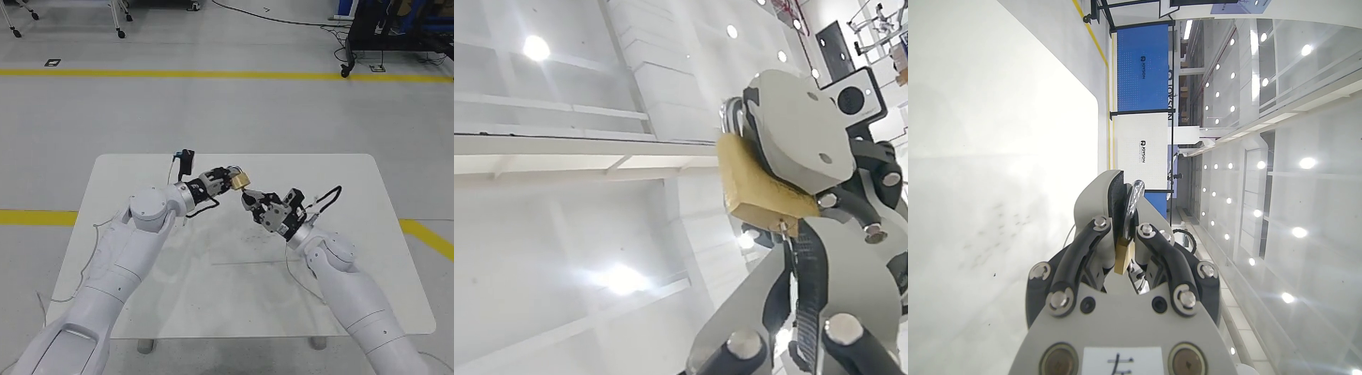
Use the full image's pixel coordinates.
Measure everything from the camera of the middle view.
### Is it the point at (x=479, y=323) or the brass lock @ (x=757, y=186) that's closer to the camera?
The brass lock @ (x=757, y=186)

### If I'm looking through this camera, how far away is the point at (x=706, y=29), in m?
5.832 metres

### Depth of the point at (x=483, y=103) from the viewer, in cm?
399.0 centimetres

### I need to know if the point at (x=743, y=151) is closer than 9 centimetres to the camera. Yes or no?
No

